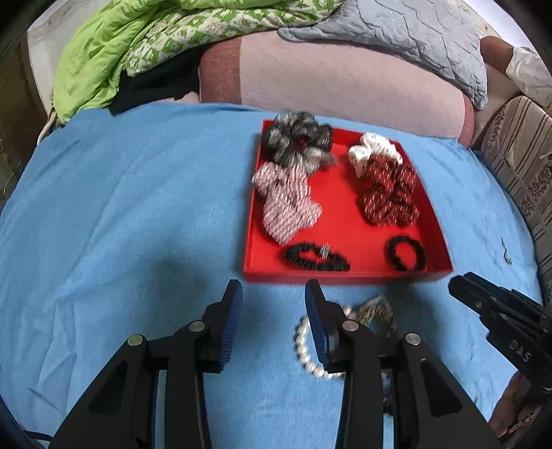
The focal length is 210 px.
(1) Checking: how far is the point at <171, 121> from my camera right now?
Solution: 0.337 meters
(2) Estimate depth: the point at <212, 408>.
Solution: 0.129 meters
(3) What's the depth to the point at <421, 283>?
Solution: 0.206 meters
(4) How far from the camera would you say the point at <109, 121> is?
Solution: 0.322 meters
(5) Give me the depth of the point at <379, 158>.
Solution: 0.226 meters
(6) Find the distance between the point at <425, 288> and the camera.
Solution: 0.203 meters
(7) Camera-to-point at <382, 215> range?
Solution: 0.234 meters
